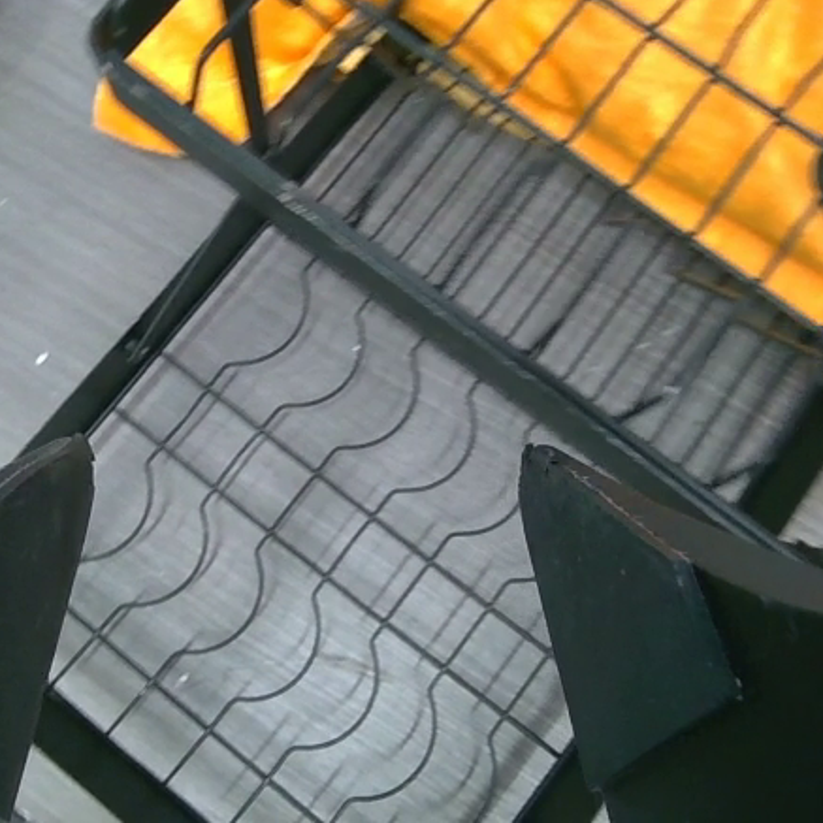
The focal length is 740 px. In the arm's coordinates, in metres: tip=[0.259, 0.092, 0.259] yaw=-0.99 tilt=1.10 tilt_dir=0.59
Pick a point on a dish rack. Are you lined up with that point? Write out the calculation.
Dish rack: pixel (306, 633)
Going straight down, the gripper lands at: (314, 507)
Offset right in the picture ≈ -0.004 m
Offset up in the picture ≈ -0.061 m
Picture right, in the arm's axes = (cos(yaw), sin(yaw)) = (cos(-0.99), sin(-0.99)) = (0.549, -0.836)
Picture up, in the arm's axes = (-sin(yaw), cos(yaw)) = (0.836, 0.549)
Move = offset right · picture right + offset up · picture up = -0.004 · (0.549, -0.836) + (-0.061) · (0.836, 0.549) = (-0.053, -0.030) m
Target = tip + move = (0.259, 0.092) + (-0.053, -0.030) = (0.206, 0.062) m
Length of the move = √((-0.053)² + (-0.030)²) = 0.061 m
Lined up (within 0.02 m)? 0.061 ≥ 0.02, so no
